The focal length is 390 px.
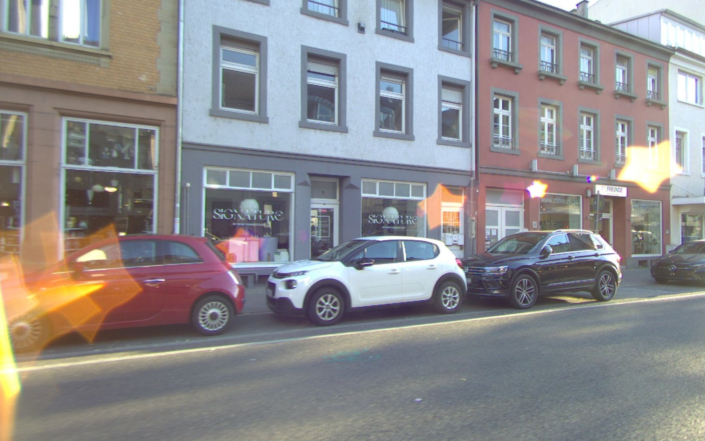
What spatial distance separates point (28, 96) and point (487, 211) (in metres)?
13.3

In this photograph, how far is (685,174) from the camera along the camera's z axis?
19025 mm

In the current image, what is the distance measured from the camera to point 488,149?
1376cm

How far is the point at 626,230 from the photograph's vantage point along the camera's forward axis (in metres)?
17.0

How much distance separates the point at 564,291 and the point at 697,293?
3.19m

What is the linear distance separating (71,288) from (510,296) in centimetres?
756

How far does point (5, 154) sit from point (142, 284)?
585 centimetres

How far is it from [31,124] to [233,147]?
410 cm

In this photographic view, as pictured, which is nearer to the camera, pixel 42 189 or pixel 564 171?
pixel 42 189

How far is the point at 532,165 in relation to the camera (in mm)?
14329

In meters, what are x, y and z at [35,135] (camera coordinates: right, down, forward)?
(-6.75, -1.75, 8.47)

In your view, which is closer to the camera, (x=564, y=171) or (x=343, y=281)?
(x=343, y=281)

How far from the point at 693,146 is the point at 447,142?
1569cm

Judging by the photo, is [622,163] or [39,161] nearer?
[39,161]

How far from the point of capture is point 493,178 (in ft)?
45.2

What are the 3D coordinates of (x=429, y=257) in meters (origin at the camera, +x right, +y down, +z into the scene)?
(1.50, 0.68, 7.48)

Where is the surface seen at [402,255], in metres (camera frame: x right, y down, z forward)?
(0.92, 0.61, 7.14)

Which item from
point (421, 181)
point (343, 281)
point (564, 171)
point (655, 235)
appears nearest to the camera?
point (343, 281)

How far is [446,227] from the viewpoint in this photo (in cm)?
1441

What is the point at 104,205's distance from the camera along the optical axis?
68.8 ft

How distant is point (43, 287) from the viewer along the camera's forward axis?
5169 millimetres

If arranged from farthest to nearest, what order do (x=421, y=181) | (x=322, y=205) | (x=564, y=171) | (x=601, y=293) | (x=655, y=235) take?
(x=655, y=235)
(x=564, y=171)
(x=421, y=181)
(x=322, y=205)
(x=601, y=293)

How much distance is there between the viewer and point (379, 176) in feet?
39.3
